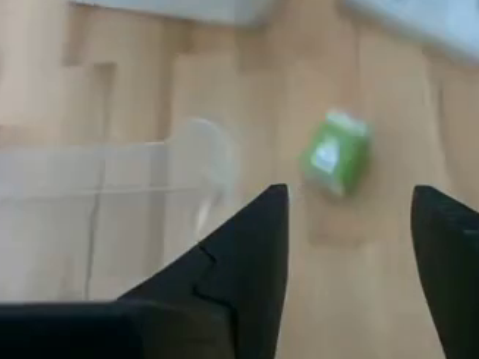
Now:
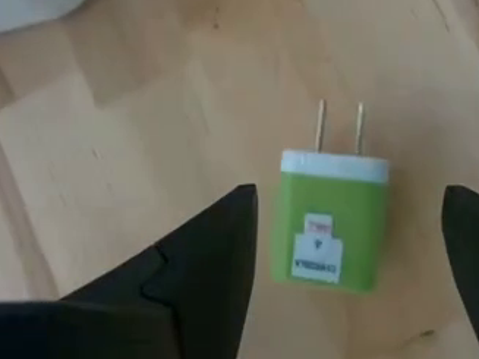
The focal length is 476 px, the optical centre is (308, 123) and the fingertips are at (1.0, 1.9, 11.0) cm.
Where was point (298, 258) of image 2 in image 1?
[316, 154]
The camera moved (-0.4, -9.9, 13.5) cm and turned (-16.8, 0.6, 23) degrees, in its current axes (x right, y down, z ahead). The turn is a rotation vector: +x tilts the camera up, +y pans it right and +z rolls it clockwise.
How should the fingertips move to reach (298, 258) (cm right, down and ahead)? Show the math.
Match in image 1: (316, 154)
Lens distortion: small
Without the rotation = (316, 154) rotated by (16.8, -0.6, -23) degrees = (295, 12)
Shift in y = 12 - 258 = -246 px
Pixels from centre = 12 - 123 = -111 px
Depth = (focal length · move down - pixels from centre · move ahead) / shift = (476 · (-9.9) - (-111) · 13.5) / (-246) = (-4712.4 - (-1498.5)) / (-246) = -3213.9 / (-246) = 13.1 cm
Right of the camera = (x - centre x) · depth / focal length = (298 - 308) · 13.1 / 476 = -0.3 cm
Down from the camera = (y - centre y) · depth / focal length = (258 - 123) · 13.1 / 476 = 3.7 cm
Offset = (right, down, depth) - fingertips = (-0.3, 3.7, 13.1) - (1.0, 1.9, 11.0) = (-1.3, 1.8, 2.1) cm
Would closing now pinch that exact spot? no
